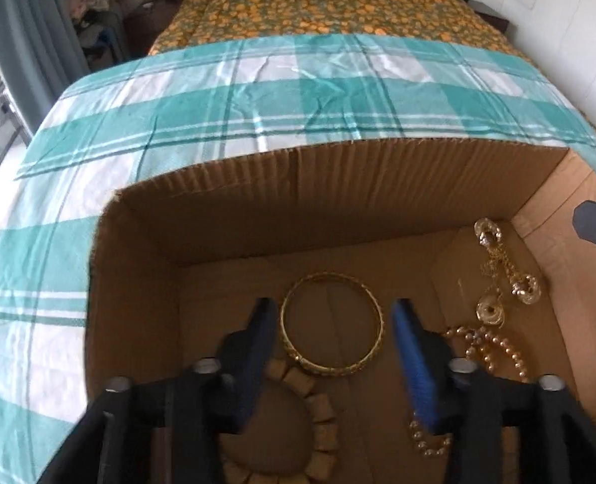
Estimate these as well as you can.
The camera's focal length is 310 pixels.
**Question:** I wonder if point [472, 4] is further away from the camera than point [205, 66]. Return JSON.
**Answer:** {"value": true}

**Question:** Calculate the distance from point [594, 293] to point [472, 4]. Use cm. Return JSON.
**Answer:** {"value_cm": 249.2}

**Question:** Could you estimate how far point [88, 358] is from the camera in cm? Return JSON.
**Answer:** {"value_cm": 9.7}

**Question:** Range to point [594, 293] in cm? Return JSON.
**Answer:** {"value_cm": 14.0}

**Question:** Please report the distance between the lens and point [200, 27]. Use cm. Return JSON.
**Answer:** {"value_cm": 109.2}

